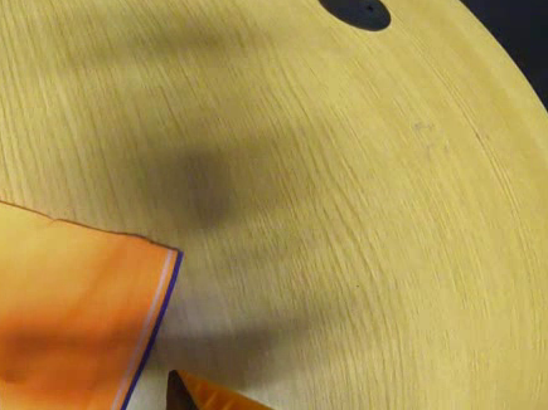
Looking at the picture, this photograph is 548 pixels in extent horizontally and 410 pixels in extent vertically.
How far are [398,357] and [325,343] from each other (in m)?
0.043

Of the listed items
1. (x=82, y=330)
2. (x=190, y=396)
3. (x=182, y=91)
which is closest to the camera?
(x=190, y=396)

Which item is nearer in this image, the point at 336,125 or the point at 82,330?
the point at 82,330

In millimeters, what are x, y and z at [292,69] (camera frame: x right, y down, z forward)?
(16, -80, 212)

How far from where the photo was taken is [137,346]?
14.8cm

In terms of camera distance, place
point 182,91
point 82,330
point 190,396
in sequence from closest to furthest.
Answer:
point 190,396
point 82,330
point 182,91

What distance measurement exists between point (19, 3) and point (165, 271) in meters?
0.210

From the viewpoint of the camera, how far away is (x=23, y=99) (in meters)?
0.168

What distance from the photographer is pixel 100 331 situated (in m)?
0.146

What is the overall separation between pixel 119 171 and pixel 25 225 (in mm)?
50

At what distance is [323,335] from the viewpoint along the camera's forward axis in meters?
0.170

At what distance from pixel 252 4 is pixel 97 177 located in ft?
0.515

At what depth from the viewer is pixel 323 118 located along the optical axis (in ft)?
0.672

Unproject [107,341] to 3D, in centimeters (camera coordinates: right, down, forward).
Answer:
(-6.3, 6.4, 14.5)

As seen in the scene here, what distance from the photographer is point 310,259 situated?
0.179 m

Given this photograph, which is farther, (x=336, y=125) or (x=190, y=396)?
(x=336, y=125)

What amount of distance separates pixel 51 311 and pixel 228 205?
3.60 inches

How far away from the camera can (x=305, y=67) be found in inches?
8.45

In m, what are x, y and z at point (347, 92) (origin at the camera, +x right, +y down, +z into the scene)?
(0.045, -0.066, 0.215)

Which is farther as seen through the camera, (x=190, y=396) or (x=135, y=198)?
(x=135, y=198)

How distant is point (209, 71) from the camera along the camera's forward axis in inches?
7.82

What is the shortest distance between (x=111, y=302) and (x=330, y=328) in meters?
0.096

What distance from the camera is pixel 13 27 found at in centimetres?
18.3
